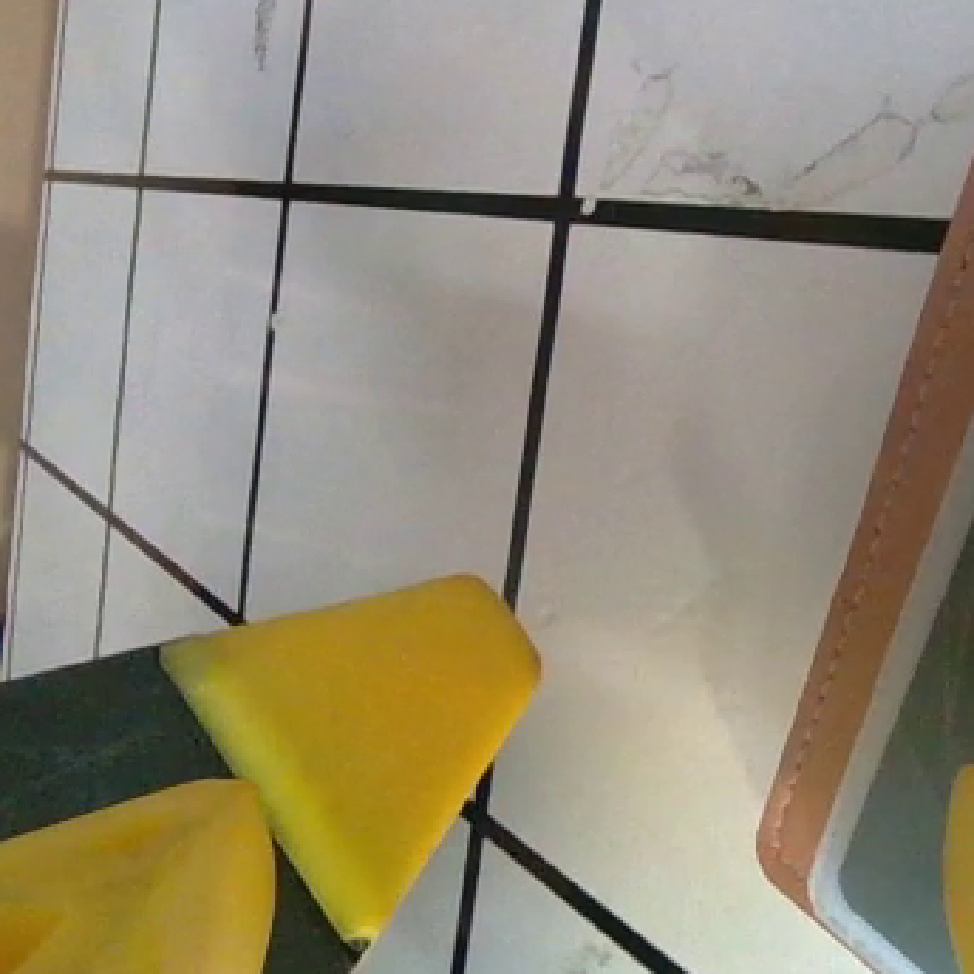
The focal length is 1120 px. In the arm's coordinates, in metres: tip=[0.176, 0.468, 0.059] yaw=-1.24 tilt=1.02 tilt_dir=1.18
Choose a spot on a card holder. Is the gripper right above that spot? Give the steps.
Card holder: at (896, 528)
Spot straight below the gripper: (905, 771)
Error right in the image ≈ 0.001 m
Error up in the image ≈ 0.026 m
Image right, in the arm's axes = (cos(yaw), sin(yaw)) = (cos(-1.24), sin(-1.24)) = (0.325, -0.946)
Image up, in the arm's axes = (-sin(yaw), cos(yaw)) = (0.946, 0.325)
Move = error right × image right + error up × image up = 0.001 × (0.325, -0.946) + 0.026 × (0.946, 0.325) = (0.025, 0.008) m
Goal = tip + move = (0.176, 0.468) + (0.025, 0.008) = (0.201, 0.476) m
Distance to move = √(0.025² + 0.008²) = 0.026 m
Lined up (within 0.02 m)? 0.026 ≥ 0.02, so no
